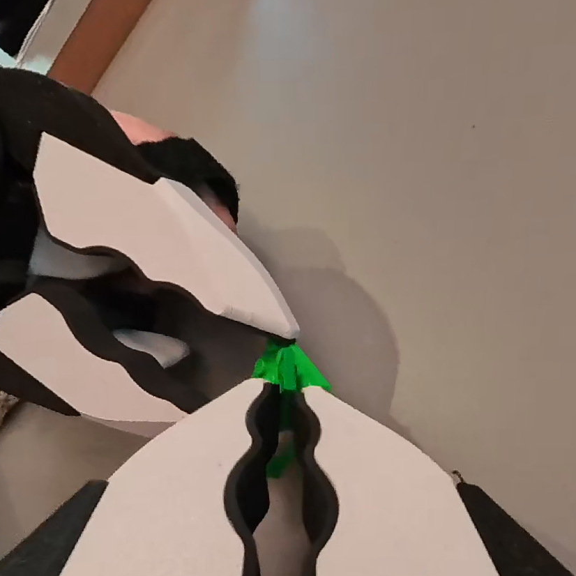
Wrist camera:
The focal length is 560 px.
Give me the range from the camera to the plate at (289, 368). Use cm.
It's 15.1 centimeters away.

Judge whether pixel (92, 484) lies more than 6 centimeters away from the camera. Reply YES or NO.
YES

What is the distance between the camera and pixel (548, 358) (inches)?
Around 5.4 inches.

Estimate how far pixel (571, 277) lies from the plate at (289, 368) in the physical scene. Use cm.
roughly 7.3 centimeters

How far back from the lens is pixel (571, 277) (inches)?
Depth: 5.6 inches.

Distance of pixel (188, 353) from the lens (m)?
0.227 meters from the camera.

